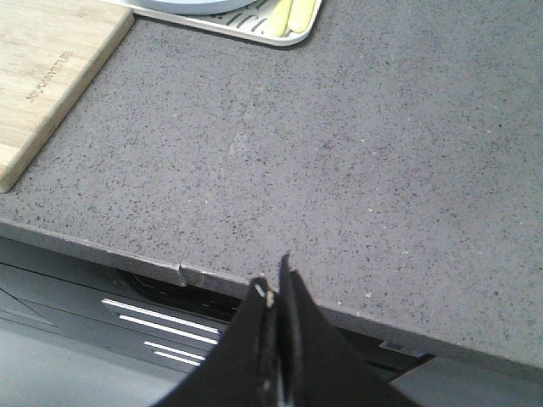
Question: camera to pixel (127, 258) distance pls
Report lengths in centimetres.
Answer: Approx. 31.9 cm.

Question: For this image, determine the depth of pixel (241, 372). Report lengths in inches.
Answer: Approx. 2.8 in.

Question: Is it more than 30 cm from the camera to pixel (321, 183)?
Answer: Yep.

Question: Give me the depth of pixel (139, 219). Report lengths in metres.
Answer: Approx. 0.335 m.

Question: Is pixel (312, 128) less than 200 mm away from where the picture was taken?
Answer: Nope.

